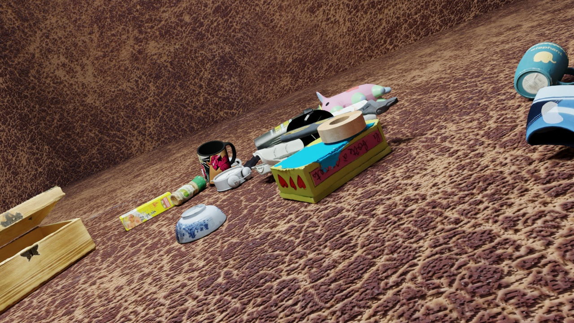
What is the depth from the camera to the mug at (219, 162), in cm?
119.2
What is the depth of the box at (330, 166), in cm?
82.7
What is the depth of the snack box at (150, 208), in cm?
113.3
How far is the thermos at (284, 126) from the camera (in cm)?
121.3
